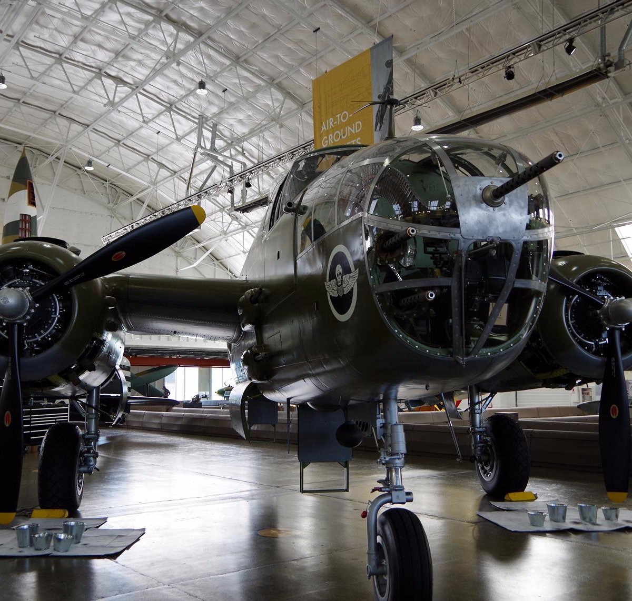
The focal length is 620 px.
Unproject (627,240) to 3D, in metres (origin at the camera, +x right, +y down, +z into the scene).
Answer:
(13.27, -2.57, 26.28)

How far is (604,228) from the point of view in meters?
24.4

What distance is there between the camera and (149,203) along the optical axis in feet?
136

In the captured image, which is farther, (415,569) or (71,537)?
(71,537)

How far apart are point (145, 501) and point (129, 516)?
45.1 inches

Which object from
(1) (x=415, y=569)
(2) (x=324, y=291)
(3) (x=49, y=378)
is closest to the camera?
(1) (x=415, y=569)

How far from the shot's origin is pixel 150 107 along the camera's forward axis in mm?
28859

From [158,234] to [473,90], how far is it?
17.7 m

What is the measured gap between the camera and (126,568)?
16.7ft

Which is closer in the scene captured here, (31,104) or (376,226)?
(376,226)

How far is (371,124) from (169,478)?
7.27 m

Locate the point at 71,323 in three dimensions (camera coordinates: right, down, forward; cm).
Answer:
(-242, 23, 612)

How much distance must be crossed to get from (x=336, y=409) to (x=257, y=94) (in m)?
20.9

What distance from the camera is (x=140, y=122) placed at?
30.3 meters

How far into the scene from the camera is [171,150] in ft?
105

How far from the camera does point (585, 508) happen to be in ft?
21.4

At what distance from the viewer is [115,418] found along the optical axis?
9109 mm

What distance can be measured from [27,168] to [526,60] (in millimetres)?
15286

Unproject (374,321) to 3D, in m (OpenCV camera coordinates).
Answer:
(0.37, 0.13, 3.91)

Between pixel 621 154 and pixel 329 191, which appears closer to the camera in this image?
pixel 329 191

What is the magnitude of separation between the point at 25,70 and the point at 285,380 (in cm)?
2744

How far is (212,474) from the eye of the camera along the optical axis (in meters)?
11.4

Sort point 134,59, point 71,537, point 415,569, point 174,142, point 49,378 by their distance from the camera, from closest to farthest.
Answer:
point 415,569
point 71,537
point 49,378
point 134,59
point 174,142
